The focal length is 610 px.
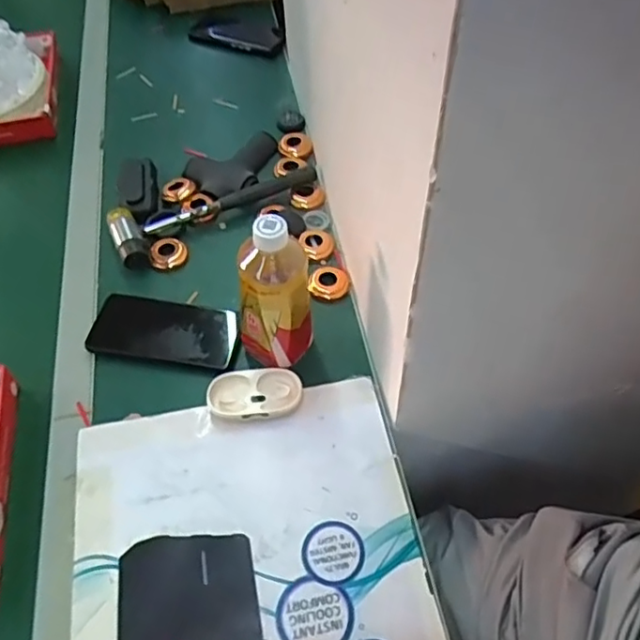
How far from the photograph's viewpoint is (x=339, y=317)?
0.706m

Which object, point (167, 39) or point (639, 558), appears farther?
point (167, 39)

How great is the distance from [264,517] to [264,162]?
50.6cm

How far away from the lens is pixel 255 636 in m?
0.509

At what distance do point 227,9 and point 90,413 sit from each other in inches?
31.04

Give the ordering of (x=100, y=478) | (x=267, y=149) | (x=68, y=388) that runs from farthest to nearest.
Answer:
(x=267, y=149)
(x=68, y=388)
(x=100, y=478)

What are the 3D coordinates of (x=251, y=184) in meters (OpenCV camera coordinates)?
(-0.090, -0.179, 0.804)

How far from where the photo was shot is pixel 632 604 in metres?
0.443

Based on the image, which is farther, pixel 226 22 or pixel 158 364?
pixel 226 22

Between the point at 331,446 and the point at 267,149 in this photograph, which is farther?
the point at 267,149

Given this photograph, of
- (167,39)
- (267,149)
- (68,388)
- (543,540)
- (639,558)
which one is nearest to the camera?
(639,558)

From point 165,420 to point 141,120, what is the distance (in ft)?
1.674

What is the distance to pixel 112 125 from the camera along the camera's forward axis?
2.970 feet

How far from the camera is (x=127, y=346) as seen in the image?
0.662 m

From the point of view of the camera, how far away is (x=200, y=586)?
1.755 ft

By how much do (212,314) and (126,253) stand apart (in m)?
0.137

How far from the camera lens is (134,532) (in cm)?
55.8

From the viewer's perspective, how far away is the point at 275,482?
58.6 centimetres

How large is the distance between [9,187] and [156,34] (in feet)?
1.199

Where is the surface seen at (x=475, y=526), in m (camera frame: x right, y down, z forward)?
(0.145, 0.193, 0.567)

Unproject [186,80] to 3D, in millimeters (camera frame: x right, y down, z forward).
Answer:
(-213, -381, 968)

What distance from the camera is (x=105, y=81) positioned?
96.2 centimetres

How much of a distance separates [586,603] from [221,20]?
101.1 cm
